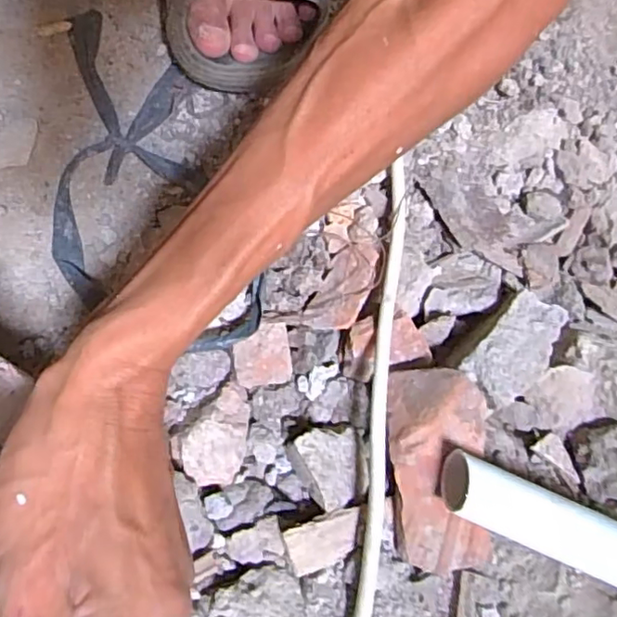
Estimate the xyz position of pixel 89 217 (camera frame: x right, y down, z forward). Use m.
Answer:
(-0.149, -0.062, 0.379)

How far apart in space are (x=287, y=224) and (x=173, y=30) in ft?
0.833

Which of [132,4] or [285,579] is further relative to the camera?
[132,4]

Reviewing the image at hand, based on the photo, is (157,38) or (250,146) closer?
(250,146)

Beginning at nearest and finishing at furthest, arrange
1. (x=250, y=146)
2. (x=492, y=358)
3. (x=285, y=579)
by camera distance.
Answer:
(x=250, y=146) < (x=285, y=579) < (x=492, y=358)

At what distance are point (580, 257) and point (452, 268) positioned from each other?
9.3 cm

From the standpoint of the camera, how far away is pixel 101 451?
0.207 m

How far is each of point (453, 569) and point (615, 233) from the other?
26.0cm

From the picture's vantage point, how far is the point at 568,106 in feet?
1.583

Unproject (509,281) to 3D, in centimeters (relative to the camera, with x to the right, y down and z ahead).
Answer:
(13.7, -2.2, 43.3)

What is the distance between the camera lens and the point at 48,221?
0.373 metres

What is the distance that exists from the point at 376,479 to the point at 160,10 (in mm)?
374

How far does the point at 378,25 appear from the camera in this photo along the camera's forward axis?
0.768 ft

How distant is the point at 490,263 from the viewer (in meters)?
0.433

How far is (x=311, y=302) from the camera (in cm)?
40.1

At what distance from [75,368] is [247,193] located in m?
0.093

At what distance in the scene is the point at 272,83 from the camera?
0.421m

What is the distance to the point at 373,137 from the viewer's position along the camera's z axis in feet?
0.775

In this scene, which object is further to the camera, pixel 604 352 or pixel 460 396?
pixel 604 352

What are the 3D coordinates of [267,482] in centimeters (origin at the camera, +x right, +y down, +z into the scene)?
(-2.8, 10.4, 38.1)

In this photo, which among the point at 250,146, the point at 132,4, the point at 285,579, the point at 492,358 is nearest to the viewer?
the point at 250,146

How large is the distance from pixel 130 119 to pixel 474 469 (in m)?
0.312

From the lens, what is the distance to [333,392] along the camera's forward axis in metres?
0.399
